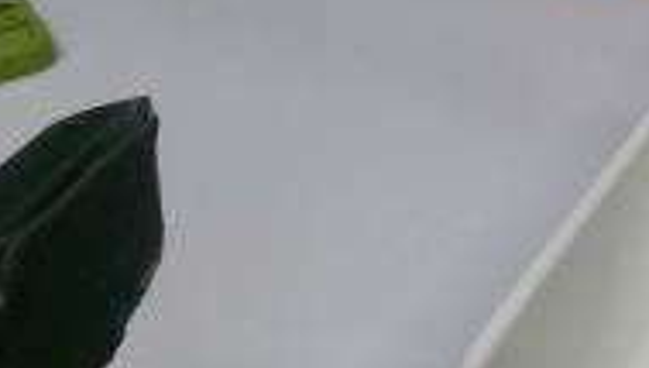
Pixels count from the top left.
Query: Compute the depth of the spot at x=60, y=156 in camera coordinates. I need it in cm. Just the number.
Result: 8.3
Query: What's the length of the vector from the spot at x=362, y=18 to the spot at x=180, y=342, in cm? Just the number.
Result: 22.1
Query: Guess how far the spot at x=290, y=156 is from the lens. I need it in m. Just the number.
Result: 0.306
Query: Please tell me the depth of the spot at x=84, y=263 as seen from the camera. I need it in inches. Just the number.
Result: 3.3
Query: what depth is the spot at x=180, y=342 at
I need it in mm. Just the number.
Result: 237
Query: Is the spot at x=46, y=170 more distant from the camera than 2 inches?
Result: Yes
